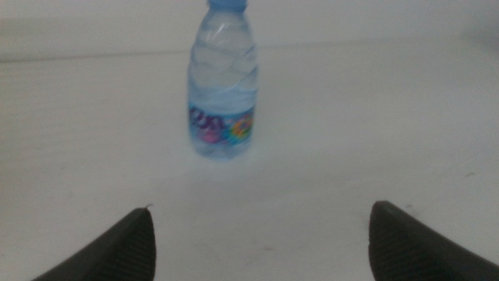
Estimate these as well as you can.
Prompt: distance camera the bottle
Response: 29.8 centimeters.

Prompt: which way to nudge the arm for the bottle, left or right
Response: Left.

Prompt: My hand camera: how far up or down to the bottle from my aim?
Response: Up by 2.0 centimeters.

